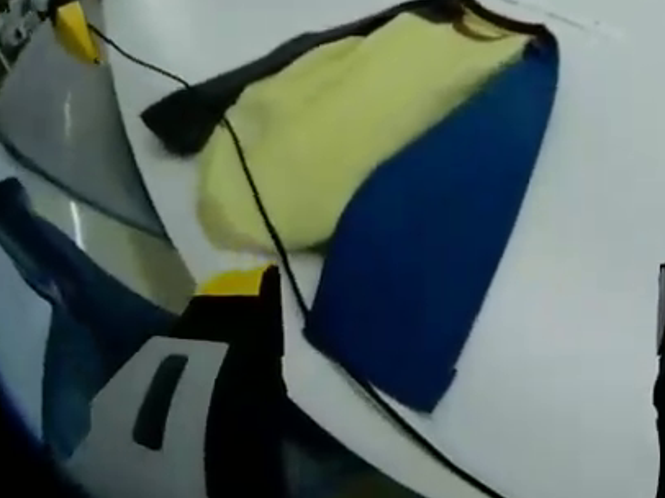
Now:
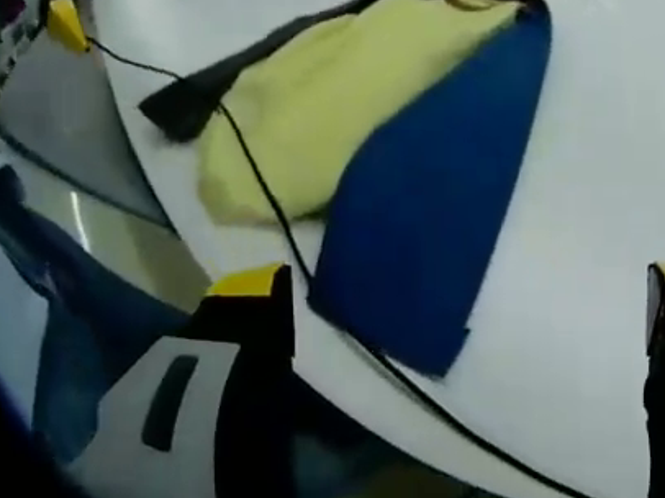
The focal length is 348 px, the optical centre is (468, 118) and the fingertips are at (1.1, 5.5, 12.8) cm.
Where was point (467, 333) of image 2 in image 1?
[455, 373]
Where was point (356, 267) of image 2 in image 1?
[352, 305]
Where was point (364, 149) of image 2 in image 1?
[365, 186]
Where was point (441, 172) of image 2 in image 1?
[441, 214]
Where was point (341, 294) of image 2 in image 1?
[337, 327]
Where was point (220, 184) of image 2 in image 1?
[219, 206]
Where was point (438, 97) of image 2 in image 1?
[443, 133]
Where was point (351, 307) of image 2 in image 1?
[346, 340]
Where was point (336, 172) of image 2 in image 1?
[337, 207]
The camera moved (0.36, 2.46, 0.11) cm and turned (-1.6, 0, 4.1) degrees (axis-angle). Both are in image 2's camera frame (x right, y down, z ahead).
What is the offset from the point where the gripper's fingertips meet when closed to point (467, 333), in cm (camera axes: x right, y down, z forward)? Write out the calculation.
In image 1: (455, 373)
Lens distortion: too large to triangulate
Depth ≈ 16.4 cm
Right of the camera ≈ -0.1 cm
Down from the camera ≈ 11.7 cm
Offset = (right, down, depth) − fingertips = (-0.1, 11.7, 16.4) − (1.1, 5.5, 12.8) = (-1.2, 6.2, 3.6) cm
Is that point where the fingertips would close? no
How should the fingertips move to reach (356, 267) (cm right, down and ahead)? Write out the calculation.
In image 1: (352, 305)
Lens distortion: too large to triangulate
Depth ≈ 17.8 cm
Right of the camera ≈ -6.4 cm
Down from the camera ≈ 8.5 cm
Offset = (right, down, depth) − fingertips = (-6.4, 8.5, 17.8) − (1.1, 5.5, 12.8) = (-7.5, 3.0, 5.0) cm
Is that point where the fingertips would close? no
